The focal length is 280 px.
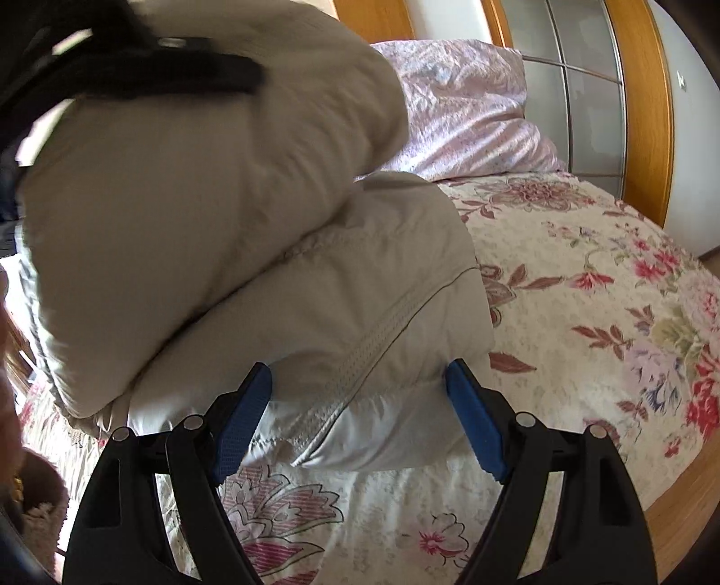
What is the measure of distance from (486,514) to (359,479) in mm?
66

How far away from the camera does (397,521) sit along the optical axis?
3.73 inches

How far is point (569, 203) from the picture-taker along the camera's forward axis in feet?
0.983

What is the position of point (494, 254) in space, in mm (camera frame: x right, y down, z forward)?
(128, -36, 238)

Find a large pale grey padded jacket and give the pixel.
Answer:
[279, 288]

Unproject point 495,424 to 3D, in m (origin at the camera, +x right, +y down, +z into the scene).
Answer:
(0.040, 0.039, 0.068)

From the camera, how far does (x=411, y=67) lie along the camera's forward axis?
0.371 meters

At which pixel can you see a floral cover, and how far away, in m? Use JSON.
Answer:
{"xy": [585, 315], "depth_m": 0.154}

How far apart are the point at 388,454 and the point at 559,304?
16.4cm

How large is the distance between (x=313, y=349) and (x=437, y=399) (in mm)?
57

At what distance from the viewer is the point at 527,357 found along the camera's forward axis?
0.146 meters

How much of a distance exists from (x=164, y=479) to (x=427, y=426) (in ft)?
0.575

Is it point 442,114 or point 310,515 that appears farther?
point 442,114

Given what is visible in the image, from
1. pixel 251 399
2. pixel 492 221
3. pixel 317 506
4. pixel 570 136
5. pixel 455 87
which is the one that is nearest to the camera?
pixel 251 399

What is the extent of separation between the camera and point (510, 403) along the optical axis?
0.414ft

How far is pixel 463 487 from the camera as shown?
101 mm

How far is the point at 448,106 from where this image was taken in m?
0.379

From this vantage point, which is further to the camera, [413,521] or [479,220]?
[479,220]

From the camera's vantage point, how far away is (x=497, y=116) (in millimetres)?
382
